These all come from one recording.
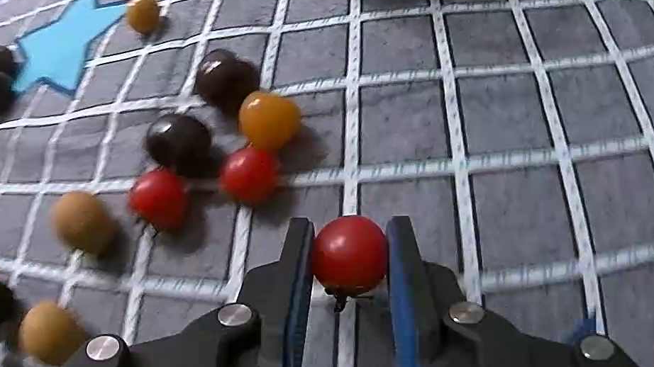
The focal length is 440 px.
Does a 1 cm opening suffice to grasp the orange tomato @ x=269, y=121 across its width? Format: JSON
{"answer": false}

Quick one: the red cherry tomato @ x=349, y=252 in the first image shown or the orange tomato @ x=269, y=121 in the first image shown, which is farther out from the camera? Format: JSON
{"answer": "orange tomato"}

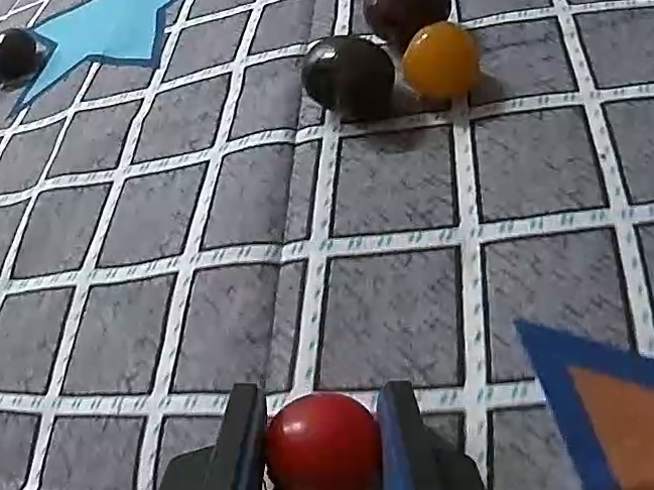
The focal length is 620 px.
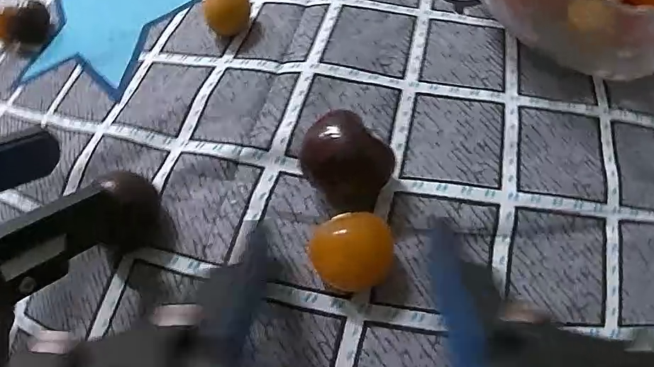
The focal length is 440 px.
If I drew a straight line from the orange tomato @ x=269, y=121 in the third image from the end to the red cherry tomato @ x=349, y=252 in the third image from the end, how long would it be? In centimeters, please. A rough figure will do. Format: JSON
{"answer_cm": 7}

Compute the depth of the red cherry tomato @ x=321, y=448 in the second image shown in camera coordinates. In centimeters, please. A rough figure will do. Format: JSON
{"answer_cm": 11}

